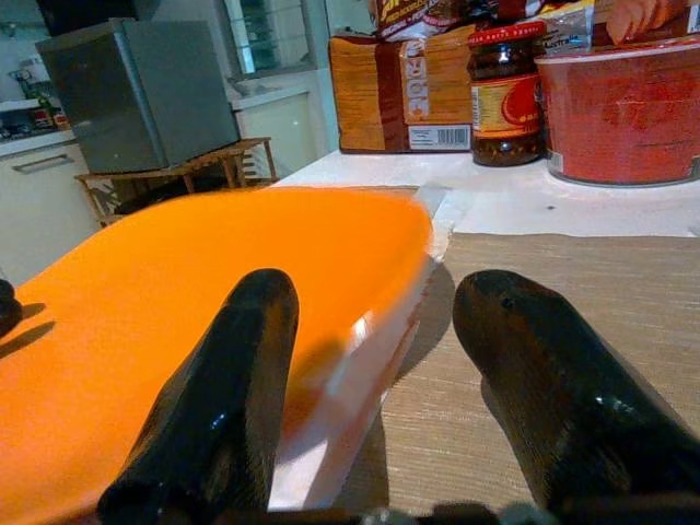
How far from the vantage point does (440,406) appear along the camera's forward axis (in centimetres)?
13.9

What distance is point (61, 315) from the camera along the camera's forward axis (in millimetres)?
208

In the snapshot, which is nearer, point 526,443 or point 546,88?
point 526,443

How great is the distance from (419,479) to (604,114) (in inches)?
10.48

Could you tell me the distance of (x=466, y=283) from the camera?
3.88 inches

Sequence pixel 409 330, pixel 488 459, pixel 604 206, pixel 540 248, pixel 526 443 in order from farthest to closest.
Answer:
1. pixel 604 206
2. pixel 540 248
3. pixel 409 330
4. pixel 488 459
5. pixel 526 443

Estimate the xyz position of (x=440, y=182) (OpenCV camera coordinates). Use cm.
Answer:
(7.7, -6.3, 36.7)

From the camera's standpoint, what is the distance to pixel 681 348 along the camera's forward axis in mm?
146

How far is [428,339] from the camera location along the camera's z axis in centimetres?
16.8

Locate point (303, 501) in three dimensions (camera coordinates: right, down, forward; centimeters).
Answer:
(-1.2, 6.5, 11.7)

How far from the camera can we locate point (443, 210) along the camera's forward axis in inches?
11.87

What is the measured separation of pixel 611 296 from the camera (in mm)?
177

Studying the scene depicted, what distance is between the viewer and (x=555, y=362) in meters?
0.065

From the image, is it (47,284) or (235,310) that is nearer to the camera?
(235,310)

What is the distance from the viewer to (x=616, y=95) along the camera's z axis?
27.2 cm

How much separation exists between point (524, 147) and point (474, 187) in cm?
7.0

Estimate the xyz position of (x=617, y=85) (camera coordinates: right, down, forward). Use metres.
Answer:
(0.166, -0.105, 0.269)

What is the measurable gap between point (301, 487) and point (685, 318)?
14.7cm

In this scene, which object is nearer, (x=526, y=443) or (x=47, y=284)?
(x=526, y=443)

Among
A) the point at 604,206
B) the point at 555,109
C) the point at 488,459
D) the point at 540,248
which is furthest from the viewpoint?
the point at 555,109

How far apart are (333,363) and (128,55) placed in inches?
57.48

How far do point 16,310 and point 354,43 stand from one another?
39.4cm

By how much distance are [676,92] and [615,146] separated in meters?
0.041
